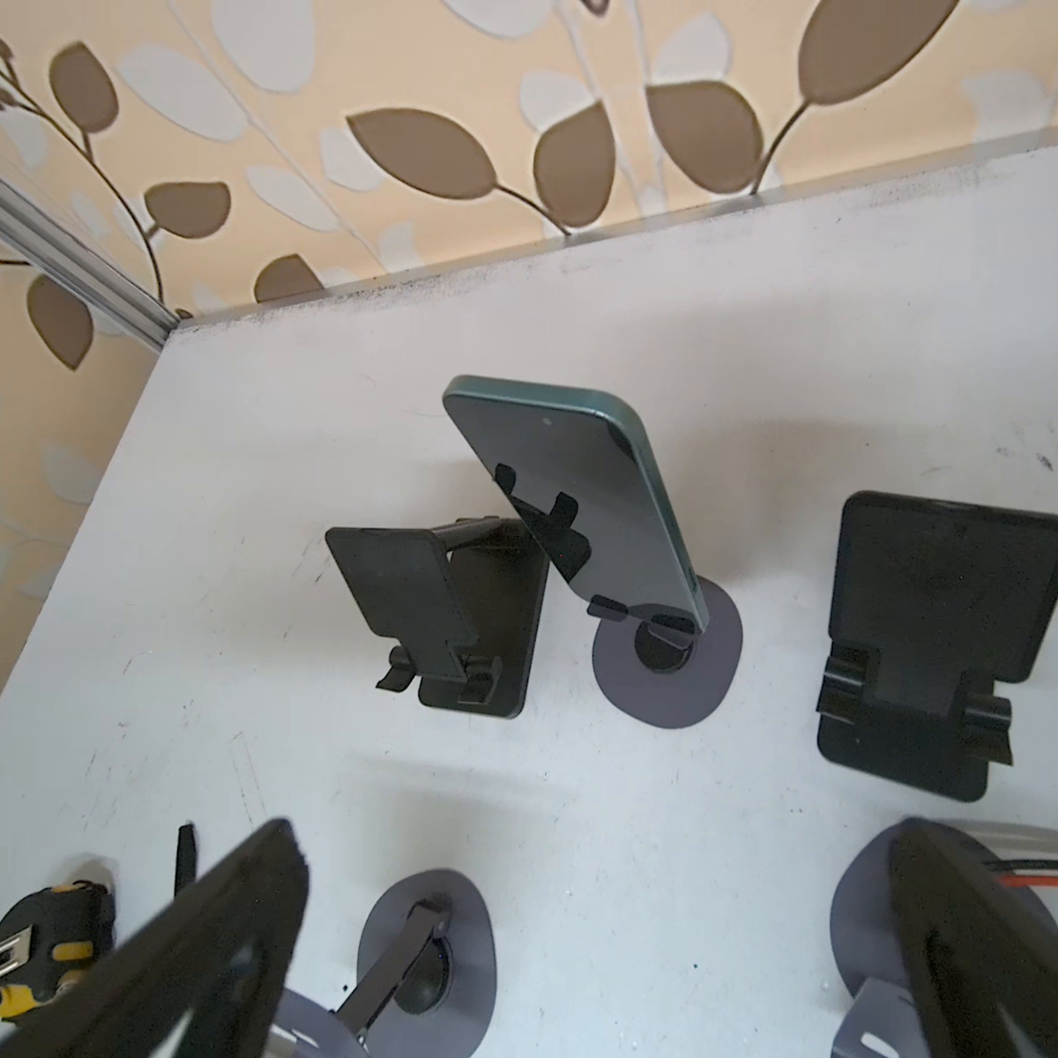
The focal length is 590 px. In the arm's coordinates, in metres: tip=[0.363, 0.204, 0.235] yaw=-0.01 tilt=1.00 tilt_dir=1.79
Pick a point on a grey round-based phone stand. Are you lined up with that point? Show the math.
Grey round-based phone stand: at (660, 689)
Where the gripper would land, going straight down: (745, 854)
Error right in the picture ≈ -0.036 m
Error up in the picture ≈ 0.075 m
Picture right, in the arm's axes = (cos(yaw), sin(yaw)) = (cos(-0.01), sin(-0.01)) = (1.000, -0.010)
Picture up, in the arm's axes = (-sin(yaw), cos(yaw)) = (0.010, 1.000)
Move = error right · picture right + error up · picture up = -0.036 · (1.000, -0.010) + 0.075 · (0.010, 1.000) = (-0.035, 0.075) m
Target = tip + move = (0.363, 0.204) + (-0.035, 0.075) = (0.328, 0.279) m
Length of the move = √((-0.035)² + 0.075²) = 0.083 m
Lined up (within 0.02 m)? 0.083 ≥ 0.02, so no
